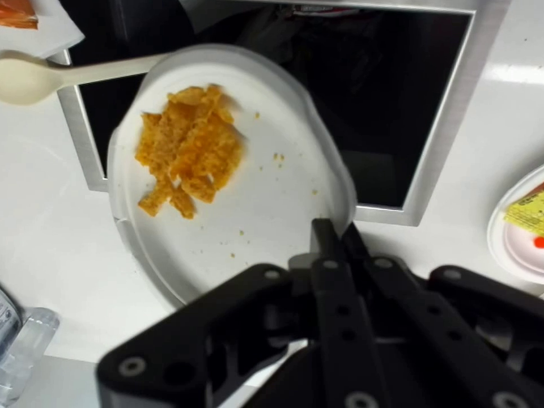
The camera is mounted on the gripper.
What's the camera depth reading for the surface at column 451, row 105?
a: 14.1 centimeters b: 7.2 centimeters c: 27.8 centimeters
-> c
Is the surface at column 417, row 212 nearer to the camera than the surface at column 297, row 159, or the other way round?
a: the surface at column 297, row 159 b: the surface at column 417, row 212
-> a
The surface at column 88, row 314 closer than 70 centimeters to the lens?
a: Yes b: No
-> a
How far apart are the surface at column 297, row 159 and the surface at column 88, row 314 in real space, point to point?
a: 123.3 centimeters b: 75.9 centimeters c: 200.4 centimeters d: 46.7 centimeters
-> d
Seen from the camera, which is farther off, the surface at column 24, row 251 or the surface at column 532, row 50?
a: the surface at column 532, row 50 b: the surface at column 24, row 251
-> b
